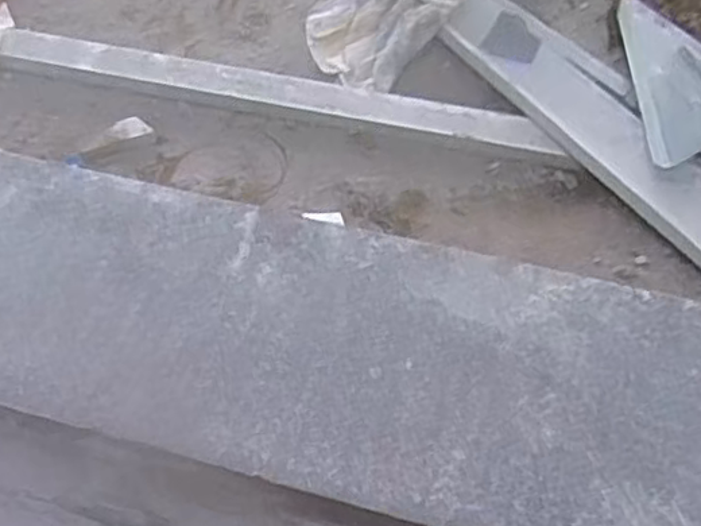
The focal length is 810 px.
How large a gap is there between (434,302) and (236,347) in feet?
0.518

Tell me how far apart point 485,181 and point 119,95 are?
0.415m

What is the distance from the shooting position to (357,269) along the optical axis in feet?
2.136

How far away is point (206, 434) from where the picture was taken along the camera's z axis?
0.561m

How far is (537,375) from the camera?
1.998 feet

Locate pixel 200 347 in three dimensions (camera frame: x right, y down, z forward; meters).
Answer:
(-0.115, 0.064, 0.603)

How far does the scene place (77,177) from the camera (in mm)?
686

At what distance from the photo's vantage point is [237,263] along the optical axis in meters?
0.649

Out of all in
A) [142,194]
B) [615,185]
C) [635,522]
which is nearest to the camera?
[635,522]

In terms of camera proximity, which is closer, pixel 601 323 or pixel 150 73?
pixel 601 323

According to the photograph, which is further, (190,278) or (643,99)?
(643,99)

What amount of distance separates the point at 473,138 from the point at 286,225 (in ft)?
0.988

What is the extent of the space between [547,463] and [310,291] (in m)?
0.213

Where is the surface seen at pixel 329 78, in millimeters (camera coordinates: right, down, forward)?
(-27, -207, 921)

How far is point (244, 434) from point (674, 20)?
732 millimetres

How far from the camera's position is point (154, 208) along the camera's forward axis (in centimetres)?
67.5

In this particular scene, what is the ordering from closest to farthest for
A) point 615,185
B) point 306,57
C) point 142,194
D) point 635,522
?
point 635,522, point 142,194, point 615,185, point 306,57

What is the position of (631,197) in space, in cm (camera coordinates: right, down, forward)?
(27.1, -6.3, 83.2)

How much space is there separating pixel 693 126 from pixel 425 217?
281 millimetres

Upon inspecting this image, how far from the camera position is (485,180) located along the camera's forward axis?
881 millimetres

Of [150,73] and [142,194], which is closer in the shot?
[142,194]

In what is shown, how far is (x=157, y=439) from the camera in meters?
0.556

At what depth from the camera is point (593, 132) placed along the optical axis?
86.6cm
